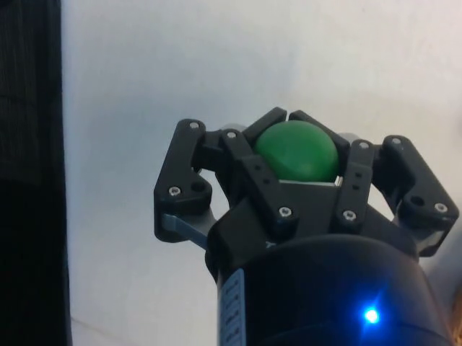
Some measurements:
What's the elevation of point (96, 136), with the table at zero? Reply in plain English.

It's 0.0 cm up.

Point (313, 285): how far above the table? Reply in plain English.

It's 23.2 cm up.

